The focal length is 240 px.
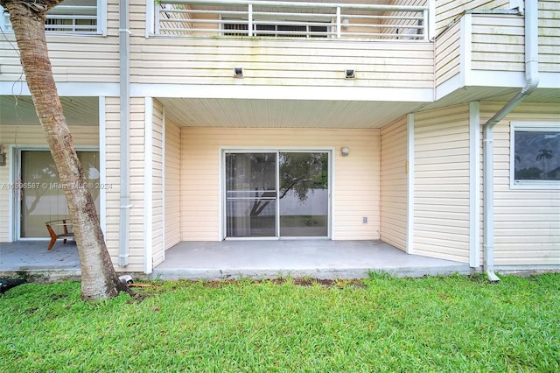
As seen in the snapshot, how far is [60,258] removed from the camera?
394 cm

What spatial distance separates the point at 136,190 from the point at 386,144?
4.74m

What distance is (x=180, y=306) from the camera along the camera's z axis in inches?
109

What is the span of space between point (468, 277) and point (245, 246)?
369 centimetres

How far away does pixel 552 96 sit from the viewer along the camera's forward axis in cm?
352

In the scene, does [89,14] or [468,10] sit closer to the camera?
[468,10]

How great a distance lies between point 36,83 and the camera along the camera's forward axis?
2.59m

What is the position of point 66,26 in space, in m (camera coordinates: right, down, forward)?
(-2.90, -2.18, 3.33)

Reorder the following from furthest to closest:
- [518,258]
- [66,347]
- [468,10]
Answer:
[518,258] → [468,10] → [66,347]

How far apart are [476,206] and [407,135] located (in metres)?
1.55

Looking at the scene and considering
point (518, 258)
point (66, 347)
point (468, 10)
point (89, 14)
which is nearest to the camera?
point (66, 347)

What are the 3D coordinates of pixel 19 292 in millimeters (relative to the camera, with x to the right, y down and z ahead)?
(-3355, 1359, 3146)

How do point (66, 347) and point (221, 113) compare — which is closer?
point (66, 347)

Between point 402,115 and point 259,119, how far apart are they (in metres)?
2.63

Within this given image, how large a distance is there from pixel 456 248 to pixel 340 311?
2.46 metres

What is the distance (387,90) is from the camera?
3650mm

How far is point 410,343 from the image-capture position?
215 cm

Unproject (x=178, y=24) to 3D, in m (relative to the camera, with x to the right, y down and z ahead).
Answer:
(-1.95, -3.11, 4.68)

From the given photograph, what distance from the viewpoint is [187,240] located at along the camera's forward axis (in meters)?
5.24

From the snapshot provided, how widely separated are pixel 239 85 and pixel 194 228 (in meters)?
3.20

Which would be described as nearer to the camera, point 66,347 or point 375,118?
point 66,347

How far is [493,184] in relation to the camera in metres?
3.70

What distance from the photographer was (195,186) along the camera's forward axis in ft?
17.3
